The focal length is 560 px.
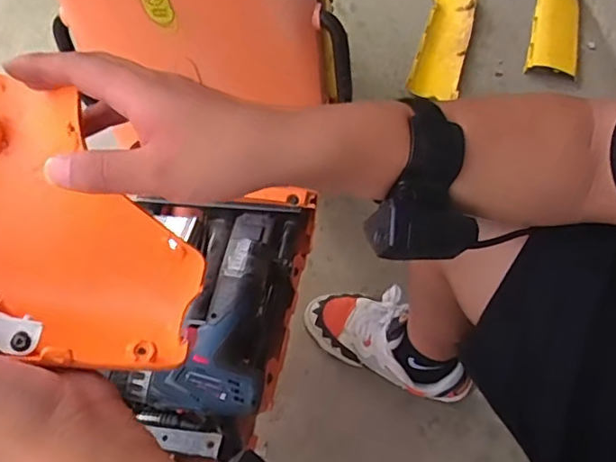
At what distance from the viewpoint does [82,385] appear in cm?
30.0

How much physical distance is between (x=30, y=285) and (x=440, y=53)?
1044 mm

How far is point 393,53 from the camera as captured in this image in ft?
4.021

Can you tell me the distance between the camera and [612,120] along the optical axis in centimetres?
34.4

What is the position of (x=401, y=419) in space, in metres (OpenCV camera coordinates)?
(0.142, 0.284, 0.847)

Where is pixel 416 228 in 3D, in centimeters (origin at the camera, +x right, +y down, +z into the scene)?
(6.7, -0.2, 33.9)

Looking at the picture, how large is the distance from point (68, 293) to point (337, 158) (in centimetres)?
19.0

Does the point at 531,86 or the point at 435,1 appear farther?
the point at 435,1

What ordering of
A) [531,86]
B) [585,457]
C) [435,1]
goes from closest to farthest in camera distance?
[585,457], [531,86], [435,1]

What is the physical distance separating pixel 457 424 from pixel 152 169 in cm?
69.8

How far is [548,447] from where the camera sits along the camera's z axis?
464 millimetres

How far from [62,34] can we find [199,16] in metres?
0.213

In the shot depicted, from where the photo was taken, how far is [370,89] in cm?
116.5

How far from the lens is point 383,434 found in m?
0.835

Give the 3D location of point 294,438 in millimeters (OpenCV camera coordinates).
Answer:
(-17, 302, 836)

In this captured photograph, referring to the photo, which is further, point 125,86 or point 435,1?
point 435,1

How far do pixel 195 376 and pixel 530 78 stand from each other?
92.9 cm

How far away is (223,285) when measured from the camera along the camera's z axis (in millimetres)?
638

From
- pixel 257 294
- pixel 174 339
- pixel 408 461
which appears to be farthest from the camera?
pixel 408 461

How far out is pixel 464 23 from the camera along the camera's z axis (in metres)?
1.230

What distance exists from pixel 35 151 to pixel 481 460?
0.722 m

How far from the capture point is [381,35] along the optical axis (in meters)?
1.259

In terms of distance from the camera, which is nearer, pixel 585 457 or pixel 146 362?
pixel 146 362
